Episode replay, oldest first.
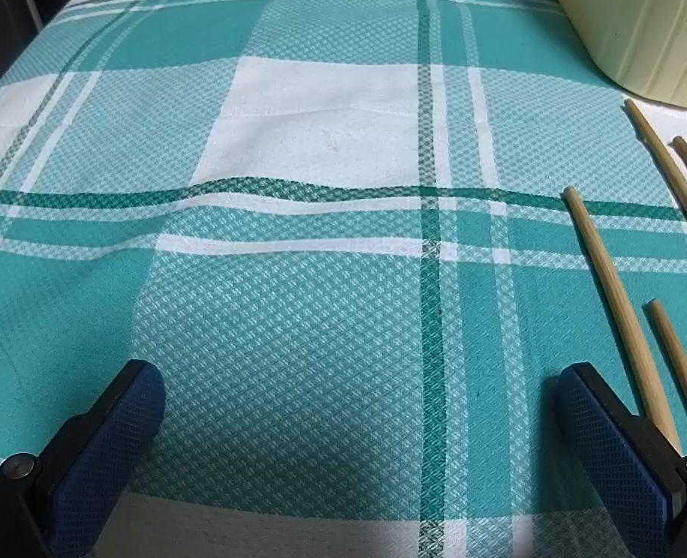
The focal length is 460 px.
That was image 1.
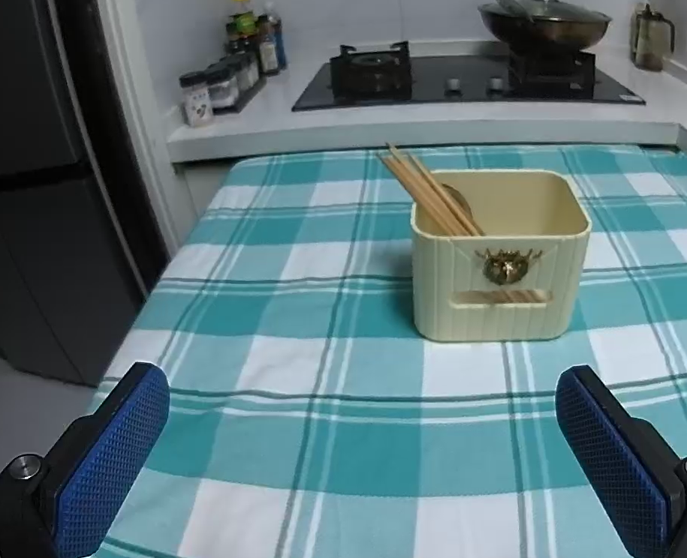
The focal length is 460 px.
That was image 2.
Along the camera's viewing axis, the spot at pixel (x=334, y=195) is 27.9 inches out.
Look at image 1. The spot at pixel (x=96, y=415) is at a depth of 3.3 inches.
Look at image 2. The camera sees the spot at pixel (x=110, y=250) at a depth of 38.0 inches.
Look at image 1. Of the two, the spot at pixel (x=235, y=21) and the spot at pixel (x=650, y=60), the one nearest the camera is the spot at pixel (x=650, y=60).
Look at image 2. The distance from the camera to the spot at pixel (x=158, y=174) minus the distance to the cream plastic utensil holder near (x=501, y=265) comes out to 18.3 inches.
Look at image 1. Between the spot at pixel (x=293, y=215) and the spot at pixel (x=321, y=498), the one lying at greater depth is the spot at pixel (x=293, y=215).
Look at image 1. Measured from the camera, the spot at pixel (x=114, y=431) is 3.3 inches away.
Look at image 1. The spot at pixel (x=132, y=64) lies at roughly 7.4 inches from the camera.
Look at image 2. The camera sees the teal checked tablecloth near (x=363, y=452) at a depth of 14.3 inches.
